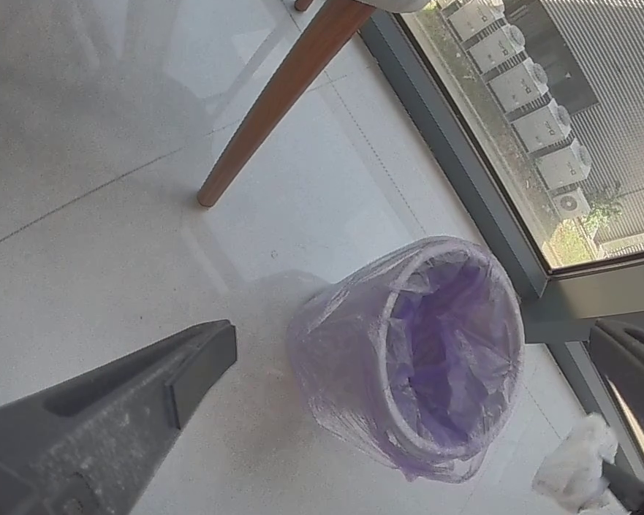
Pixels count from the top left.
Which of pixel [297, 394] and pixel [264, 105] is at the greater distance from the camera? Reply in plain English. -> I think pixel [297, 394].
Which of pixel [556, 326] and pixel [180, 138] is at the greater distance from the camera? Reply in plain English. -> I think pixel [556, 326].
Please verify whether the lens is less than 200 centimeters from pixel [515, 145]. Write 1 for yes and 0 for no. -> 1
How far is pixel [493, 245] from where the picture was taken? Use cm. Reply in plain English. -> The depth is 78.2 centimeters.
How far does pixel [432, 190] lie from the point of view of this shot? Use cm. Reply in plain English. -> Maybe 72.2 centimeters.
Now find how far pixel [515, 145] is from pixel [297, 394]. Use cm. Reply in plain English. -> Around 61.8 centimeters, point to point.
